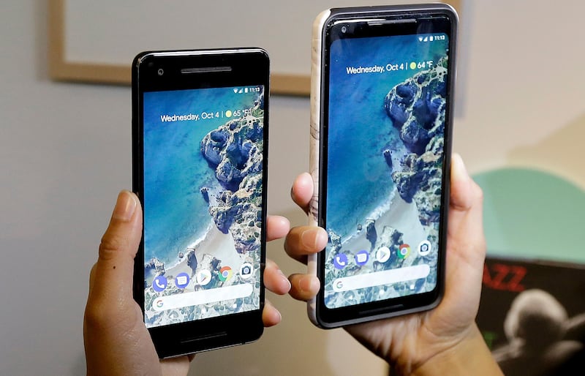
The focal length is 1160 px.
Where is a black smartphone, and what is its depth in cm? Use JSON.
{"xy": [380, 159], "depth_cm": 57.4}
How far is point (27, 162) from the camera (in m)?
0.763
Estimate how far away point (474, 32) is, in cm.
67.3
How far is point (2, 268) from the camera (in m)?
0.780
